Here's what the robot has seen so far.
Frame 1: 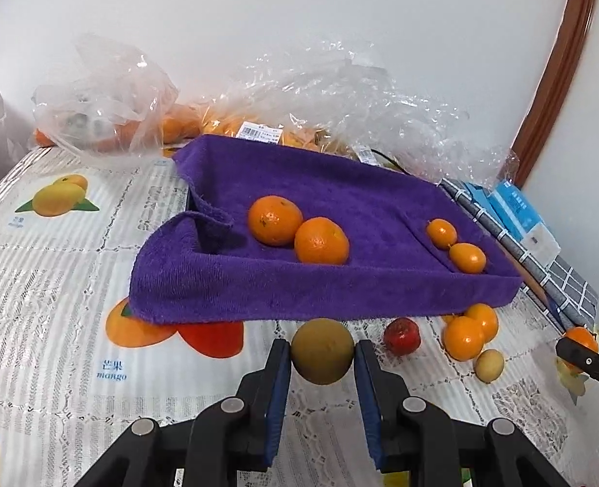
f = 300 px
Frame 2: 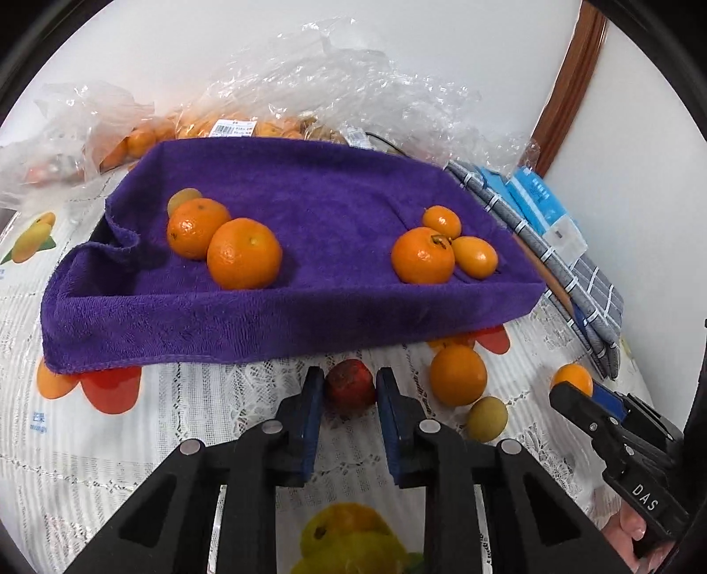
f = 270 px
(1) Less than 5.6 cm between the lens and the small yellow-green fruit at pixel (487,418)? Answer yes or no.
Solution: No
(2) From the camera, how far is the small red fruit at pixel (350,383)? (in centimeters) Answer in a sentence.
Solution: The small red fruit at pixel (350,383) sits about 11.0 cm away.
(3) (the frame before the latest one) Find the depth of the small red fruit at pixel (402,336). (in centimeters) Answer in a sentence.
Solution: I'd estimate 17.1 cm.
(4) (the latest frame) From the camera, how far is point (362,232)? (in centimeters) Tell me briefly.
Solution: Close to 20.7 cm.
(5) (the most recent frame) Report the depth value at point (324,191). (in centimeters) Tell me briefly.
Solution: 23.5 cm.
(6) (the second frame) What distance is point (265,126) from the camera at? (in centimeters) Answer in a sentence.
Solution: I'd estimate 25.5 cm.
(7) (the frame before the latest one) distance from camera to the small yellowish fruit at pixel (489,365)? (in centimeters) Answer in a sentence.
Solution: The depth is 16.9 cm.
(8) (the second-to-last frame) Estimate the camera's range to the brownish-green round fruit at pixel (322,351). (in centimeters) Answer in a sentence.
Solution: The camera is 10.9 cm from the brownish-green round fruit at pixel (322,351).
